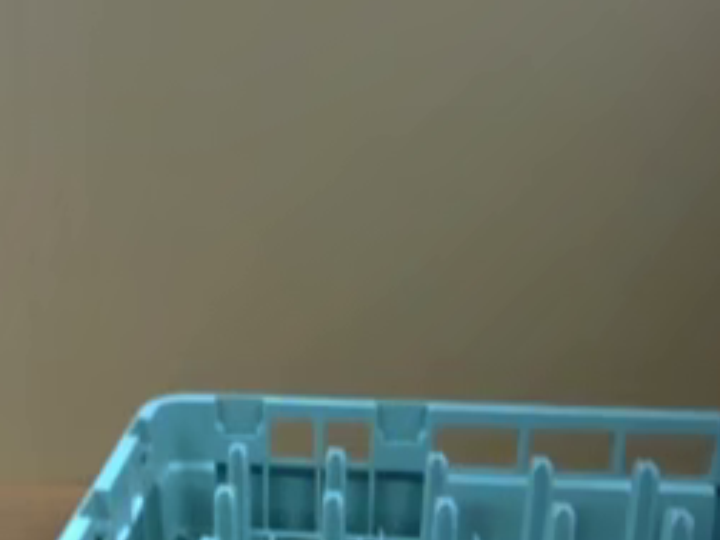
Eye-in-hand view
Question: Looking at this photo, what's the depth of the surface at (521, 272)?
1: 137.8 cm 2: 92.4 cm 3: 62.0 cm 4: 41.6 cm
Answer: 3

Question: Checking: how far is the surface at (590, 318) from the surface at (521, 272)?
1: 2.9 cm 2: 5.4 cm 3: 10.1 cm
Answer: 2

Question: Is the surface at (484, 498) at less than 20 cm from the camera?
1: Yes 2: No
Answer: 2

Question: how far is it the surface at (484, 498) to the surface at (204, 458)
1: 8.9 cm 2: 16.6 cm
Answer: 2

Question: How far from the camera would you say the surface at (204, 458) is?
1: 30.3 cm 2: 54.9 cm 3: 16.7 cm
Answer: 2

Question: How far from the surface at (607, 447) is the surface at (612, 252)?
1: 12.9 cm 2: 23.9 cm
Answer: 1

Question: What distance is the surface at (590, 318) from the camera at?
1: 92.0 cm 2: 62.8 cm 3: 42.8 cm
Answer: 2

